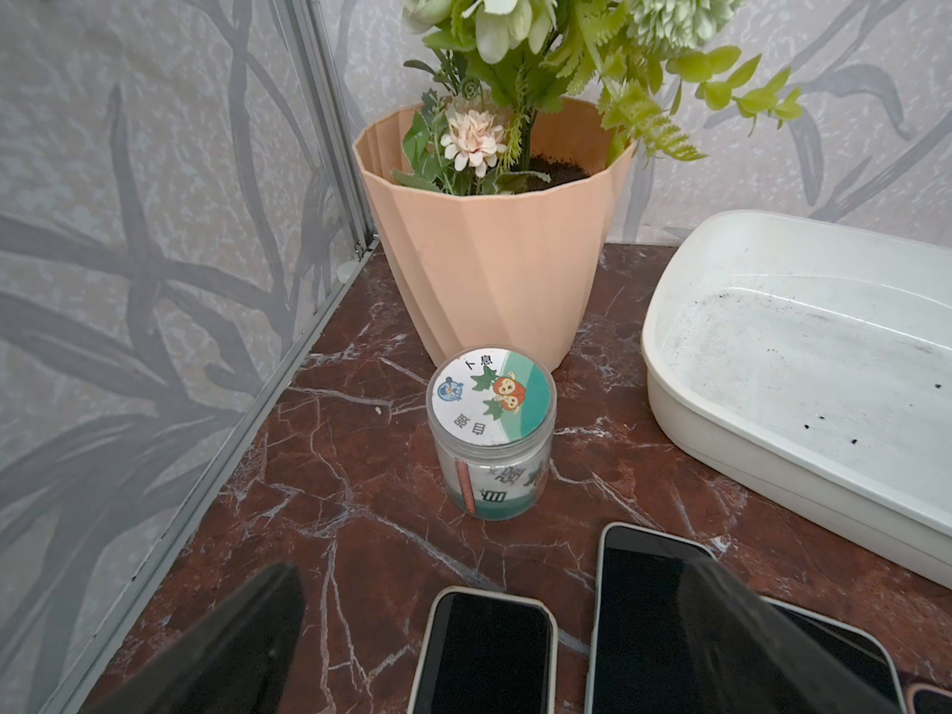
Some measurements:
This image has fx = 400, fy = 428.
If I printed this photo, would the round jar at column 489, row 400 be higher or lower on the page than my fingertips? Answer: higher
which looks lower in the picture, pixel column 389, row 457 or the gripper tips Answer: the gripper tips
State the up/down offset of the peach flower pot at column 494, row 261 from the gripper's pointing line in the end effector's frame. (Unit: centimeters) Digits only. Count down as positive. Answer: -2.5
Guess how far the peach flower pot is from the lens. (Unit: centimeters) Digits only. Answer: 24.8
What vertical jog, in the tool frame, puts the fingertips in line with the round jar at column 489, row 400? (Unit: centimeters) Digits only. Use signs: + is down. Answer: 4.9
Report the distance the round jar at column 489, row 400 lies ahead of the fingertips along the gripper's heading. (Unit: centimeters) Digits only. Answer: 15.0
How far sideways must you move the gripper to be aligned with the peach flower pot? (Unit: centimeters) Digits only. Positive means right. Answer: 0.3
